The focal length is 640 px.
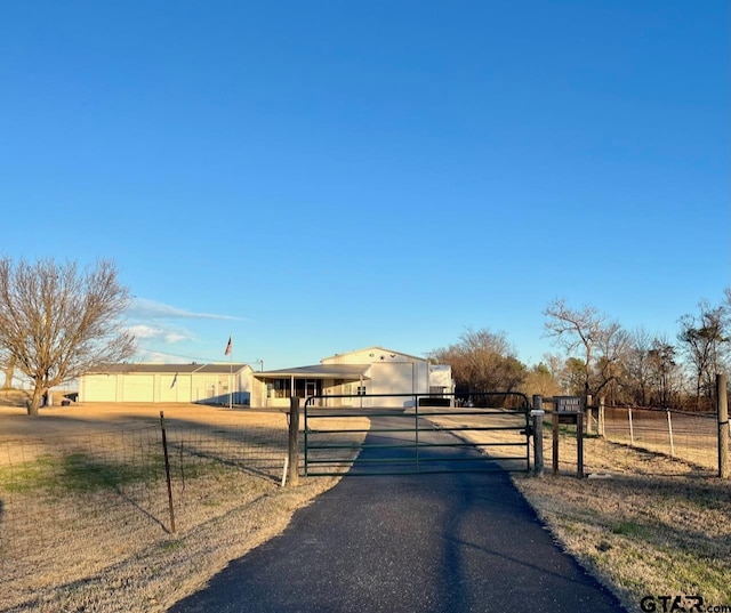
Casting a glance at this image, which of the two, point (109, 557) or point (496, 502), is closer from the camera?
point (109, 557)

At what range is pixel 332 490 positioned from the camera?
374 inches

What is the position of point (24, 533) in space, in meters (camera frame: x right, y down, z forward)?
(-4.52, 3.01, 8.42)

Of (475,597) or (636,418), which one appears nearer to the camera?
(475,597)

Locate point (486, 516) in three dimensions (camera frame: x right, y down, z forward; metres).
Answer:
(1.40, 2.45, 7.40)

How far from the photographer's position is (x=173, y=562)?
5.83 metres

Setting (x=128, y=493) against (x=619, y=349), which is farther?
(x=619, y=349)

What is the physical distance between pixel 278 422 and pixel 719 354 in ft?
111

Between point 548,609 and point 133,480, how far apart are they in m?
9.41

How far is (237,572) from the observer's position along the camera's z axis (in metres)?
5.38

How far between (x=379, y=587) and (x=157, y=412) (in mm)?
36295

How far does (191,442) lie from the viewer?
59.3 feet

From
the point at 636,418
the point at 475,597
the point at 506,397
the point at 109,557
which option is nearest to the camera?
the point at 475,597

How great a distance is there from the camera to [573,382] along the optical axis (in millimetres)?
53312

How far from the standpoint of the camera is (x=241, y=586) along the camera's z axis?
5012 mm

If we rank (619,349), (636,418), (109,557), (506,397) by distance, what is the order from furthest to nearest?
(506,397) → (619,349) → (636,418) → (109,557)

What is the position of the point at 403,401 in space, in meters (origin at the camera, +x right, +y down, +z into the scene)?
(3.04, 7.53, 50.47)

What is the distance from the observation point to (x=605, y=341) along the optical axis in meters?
44.0

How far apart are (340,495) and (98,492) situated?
4.64m

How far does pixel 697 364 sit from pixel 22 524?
46726 mm

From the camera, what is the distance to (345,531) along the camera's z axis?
6.80 m

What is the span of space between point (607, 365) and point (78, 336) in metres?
33.3

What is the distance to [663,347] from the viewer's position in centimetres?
4688
